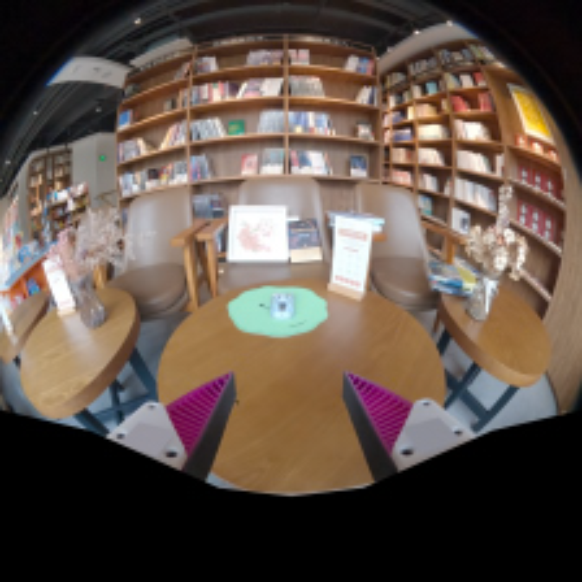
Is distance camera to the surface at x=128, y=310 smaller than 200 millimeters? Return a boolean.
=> false
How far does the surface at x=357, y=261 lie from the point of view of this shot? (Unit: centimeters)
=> 58.9 centimeters
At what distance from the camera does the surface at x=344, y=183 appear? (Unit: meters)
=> 2.143 meters
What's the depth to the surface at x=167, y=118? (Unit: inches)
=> 55.9 inches
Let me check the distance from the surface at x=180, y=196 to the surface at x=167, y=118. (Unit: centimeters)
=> 129.8 centimeters
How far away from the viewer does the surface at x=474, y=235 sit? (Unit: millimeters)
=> 467 millimeters
